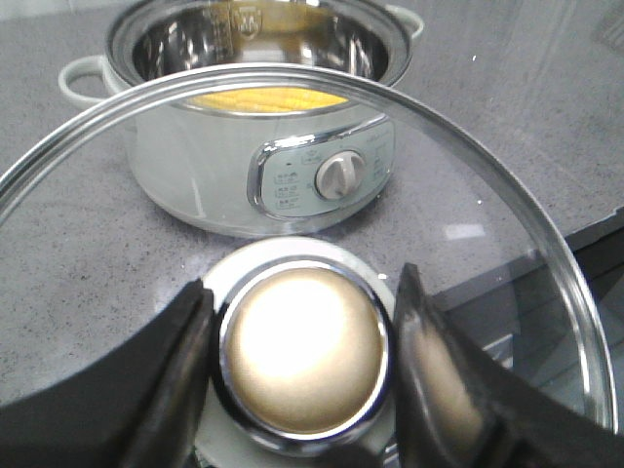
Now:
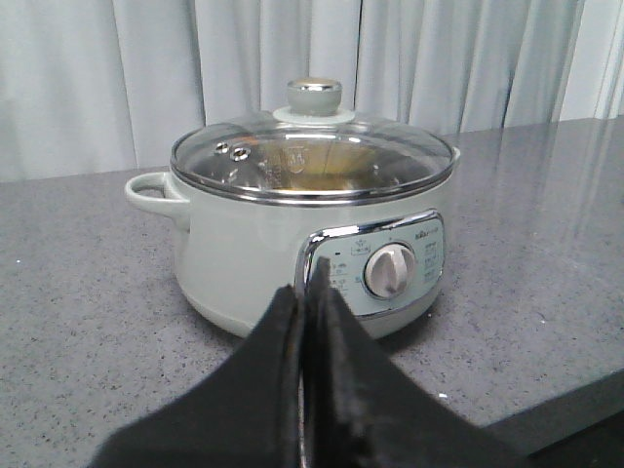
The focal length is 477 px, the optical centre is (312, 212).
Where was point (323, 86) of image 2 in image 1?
out of view
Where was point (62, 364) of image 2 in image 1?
[30, 254]
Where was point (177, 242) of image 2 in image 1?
[126, 137]
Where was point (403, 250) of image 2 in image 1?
[353, 156]
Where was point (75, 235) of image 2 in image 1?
[16, 103]
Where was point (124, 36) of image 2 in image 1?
out of view
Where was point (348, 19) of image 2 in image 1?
out of view
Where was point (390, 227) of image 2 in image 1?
[341, 136]
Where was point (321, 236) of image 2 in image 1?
[273, 146]
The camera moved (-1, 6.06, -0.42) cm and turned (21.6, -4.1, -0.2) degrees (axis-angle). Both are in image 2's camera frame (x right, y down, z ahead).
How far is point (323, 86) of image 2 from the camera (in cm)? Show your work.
Same point in image 1: out of view, so can't triangulate
Estimated depth ≈ 38.0 cm
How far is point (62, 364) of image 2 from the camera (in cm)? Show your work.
Same point in image 1: (30, 254)
Lens distortion: small
Without the rotation = (30, 254) rotated by (-21.6, 4.1, 0.2) degrees = (46, 444)
Disparity in y = 444 - 364 = 80 px
Pixels from centre = 444 - 212 = 232 px
Depth = (focal length · move down - pixels from centre · move ahead) / disparity = (477 · 6.06 - 232 · (-0.42)) / 80 = (2890.62 - (-97.44)) / 80 = 2988.06 / 80 = 37.4 cm
